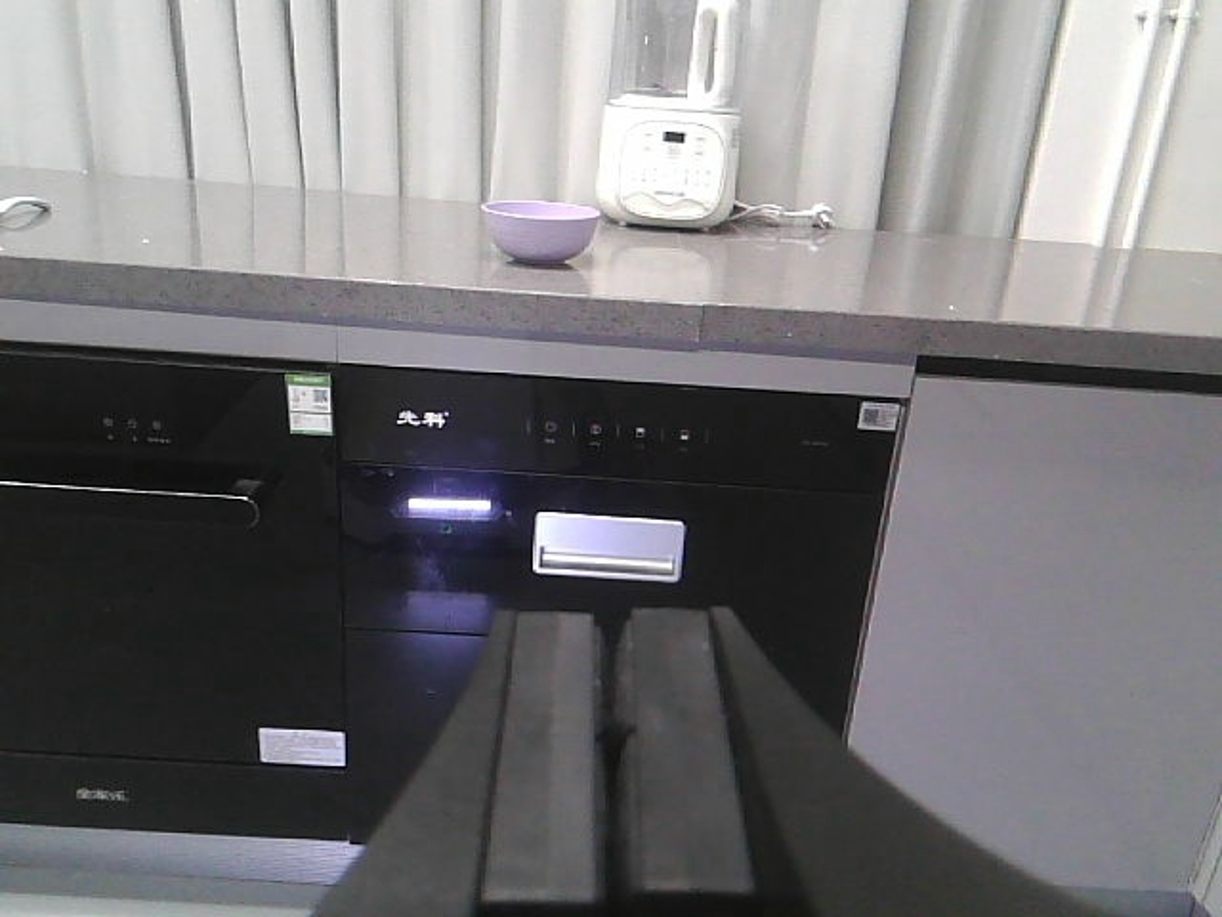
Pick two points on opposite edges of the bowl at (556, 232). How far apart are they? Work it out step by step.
True span ≈ 11.2 cm
Edge pixels: (491, 232), (594, 232)
Span in the image = 594 - 491 = 103 px
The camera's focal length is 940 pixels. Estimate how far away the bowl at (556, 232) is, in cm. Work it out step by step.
Distance from the camera = focal length × true span / span in the image = 940 × 11.2 / 103 = 102.2 cm
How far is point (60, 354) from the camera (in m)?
0.947
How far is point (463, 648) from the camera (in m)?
1.075
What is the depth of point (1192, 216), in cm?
152.6
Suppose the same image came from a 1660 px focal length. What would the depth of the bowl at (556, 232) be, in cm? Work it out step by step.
Distance from the camera = focal length × true span / span in the image = 1660 × 11.2 / 103 = 180.5 cm
